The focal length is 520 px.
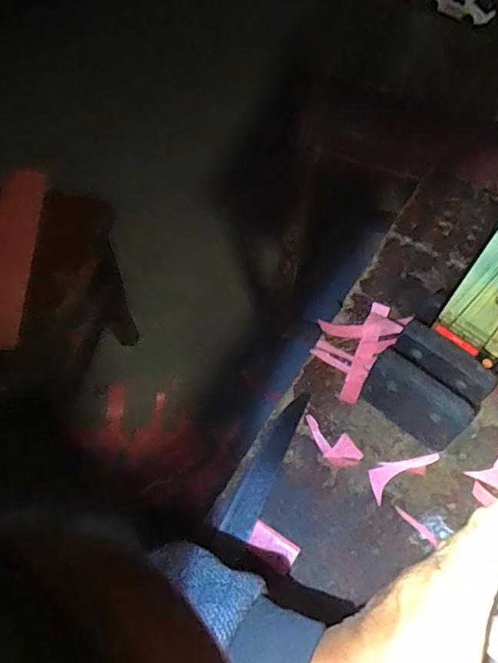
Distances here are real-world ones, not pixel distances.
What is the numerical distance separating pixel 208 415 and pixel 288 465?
729 millimetres

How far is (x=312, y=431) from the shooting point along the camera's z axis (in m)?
0.54

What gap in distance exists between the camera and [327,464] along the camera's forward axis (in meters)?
0.53

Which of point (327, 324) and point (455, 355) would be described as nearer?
point (455, 355)

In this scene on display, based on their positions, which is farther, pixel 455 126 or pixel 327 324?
pixel 455 126

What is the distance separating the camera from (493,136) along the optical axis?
0.69m

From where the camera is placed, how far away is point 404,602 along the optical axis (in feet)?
0.77

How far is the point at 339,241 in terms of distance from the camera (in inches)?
44.17

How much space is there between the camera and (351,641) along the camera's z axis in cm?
24.1

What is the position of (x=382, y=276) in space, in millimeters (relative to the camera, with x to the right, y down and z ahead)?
(171, -70, 657)

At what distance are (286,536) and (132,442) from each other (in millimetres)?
758

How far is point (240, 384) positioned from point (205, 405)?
3.88 inches

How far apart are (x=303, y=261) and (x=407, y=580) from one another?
3.245 ft

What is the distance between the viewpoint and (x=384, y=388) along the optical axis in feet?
1.69

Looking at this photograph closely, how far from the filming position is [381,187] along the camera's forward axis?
3.207ft

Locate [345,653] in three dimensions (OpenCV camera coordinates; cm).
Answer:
(4.5, 15.0, 23.9)

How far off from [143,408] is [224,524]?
814mm

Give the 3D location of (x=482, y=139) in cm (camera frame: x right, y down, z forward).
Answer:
(31.2, -25.7, 68.7)

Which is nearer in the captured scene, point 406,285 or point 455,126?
point 406,285

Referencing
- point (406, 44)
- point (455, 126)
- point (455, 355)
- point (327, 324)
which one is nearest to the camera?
point (455, 355)

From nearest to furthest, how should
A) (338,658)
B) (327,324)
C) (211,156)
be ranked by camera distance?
(338,658) → (327,324) → (211,156)

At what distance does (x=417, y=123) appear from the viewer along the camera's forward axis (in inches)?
34.09

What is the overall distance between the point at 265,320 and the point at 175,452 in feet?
1.26
